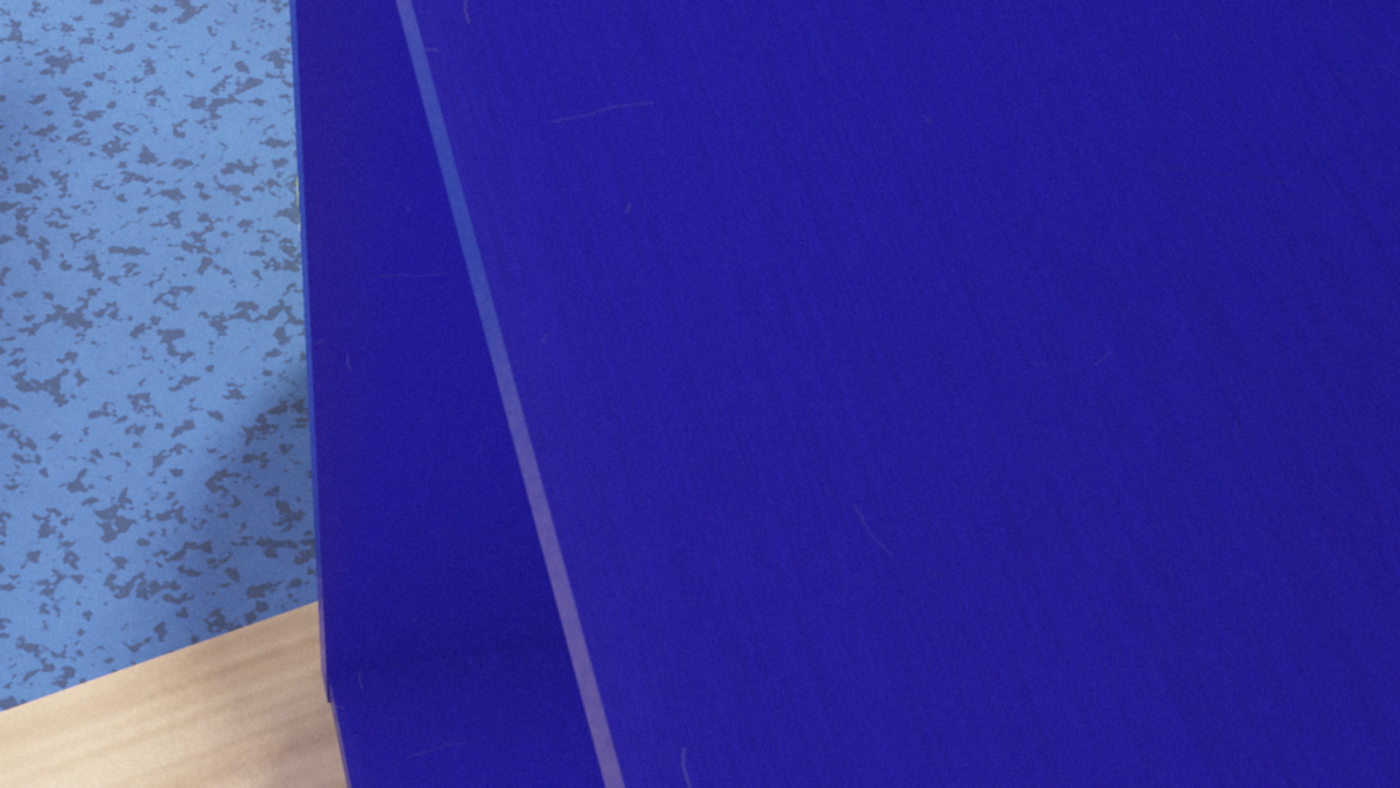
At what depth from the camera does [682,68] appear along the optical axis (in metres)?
0.31

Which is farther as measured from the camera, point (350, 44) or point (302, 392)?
point (302, 392)

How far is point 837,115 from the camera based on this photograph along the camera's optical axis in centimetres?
30.5

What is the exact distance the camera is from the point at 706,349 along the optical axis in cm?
28.2

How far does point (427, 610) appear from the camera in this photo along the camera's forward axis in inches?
20.99

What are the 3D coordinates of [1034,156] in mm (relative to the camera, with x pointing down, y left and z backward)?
(-23, -33, -303)

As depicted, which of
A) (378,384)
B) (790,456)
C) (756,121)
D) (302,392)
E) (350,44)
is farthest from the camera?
(302,392)

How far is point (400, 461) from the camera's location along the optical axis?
0.51 metres

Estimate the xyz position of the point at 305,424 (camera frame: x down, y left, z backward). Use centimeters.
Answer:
(0.6, 7.5, -59.4)

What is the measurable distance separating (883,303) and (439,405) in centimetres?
21.8

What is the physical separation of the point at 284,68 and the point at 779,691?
0.43 m

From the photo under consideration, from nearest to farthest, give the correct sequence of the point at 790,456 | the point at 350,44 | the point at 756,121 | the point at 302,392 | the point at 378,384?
the point at 790,456 → the point at 756,121 → the point at 350,44 → the point at 378,384 → the point at 302,392

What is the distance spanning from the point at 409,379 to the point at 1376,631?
9.90 inches

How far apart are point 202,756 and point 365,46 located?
0.496 ft

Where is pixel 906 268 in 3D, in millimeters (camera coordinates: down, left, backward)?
(-12, -19, -290)

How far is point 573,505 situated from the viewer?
26.8 centimetres

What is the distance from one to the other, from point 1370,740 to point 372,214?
0.24m

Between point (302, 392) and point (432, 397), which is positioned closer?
point (432, 397)

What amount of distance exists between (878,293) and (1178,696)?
0.170ft

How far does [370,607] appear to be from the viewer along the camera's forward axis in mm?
529

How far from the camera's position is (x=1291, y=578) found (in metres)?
0.27

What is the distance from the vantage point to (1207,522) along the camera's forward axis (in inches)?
10.65
